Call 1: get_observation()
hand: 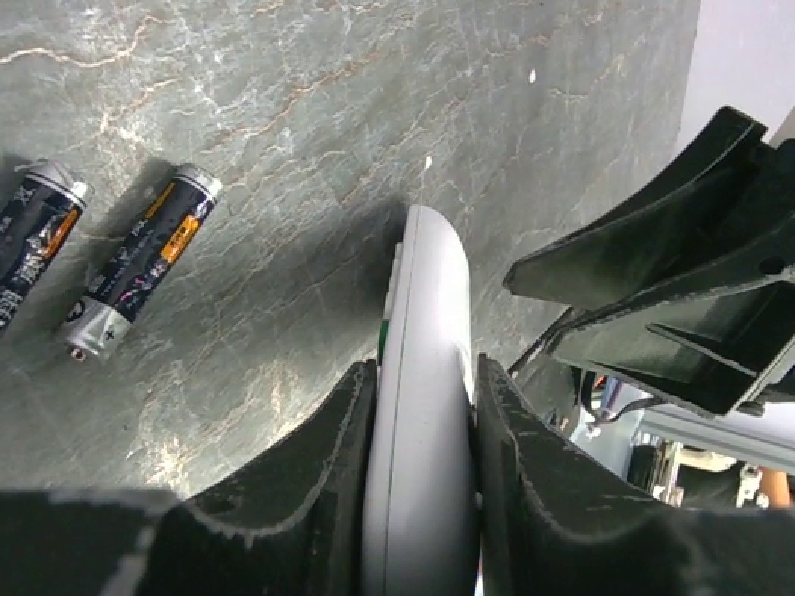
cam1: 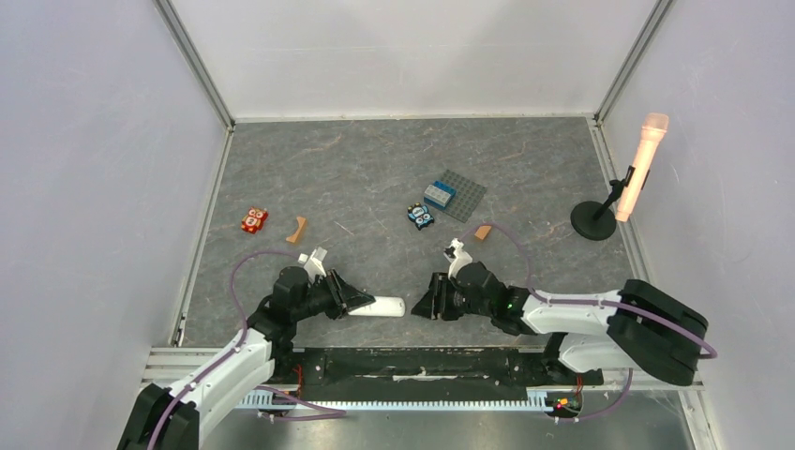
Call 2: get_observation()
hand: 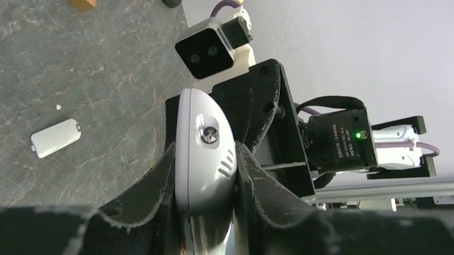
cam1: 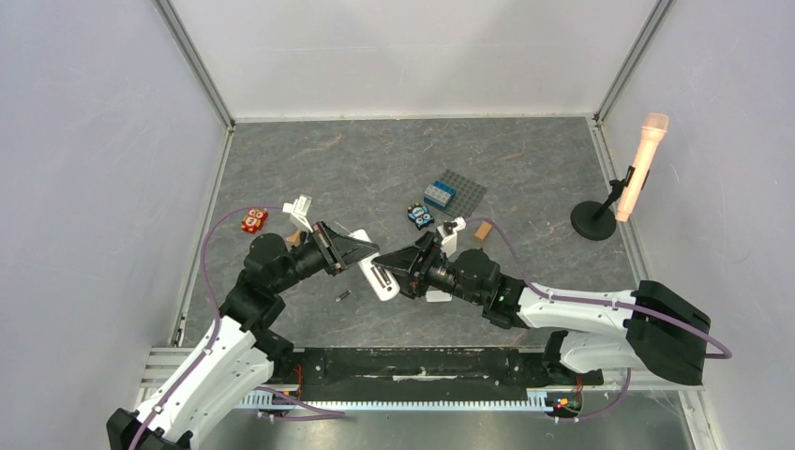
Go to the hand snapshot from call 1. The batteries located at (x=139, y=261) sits 12 cm from the camera.
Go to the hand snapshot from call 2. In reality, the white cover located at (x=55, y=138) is 3 cm wide.
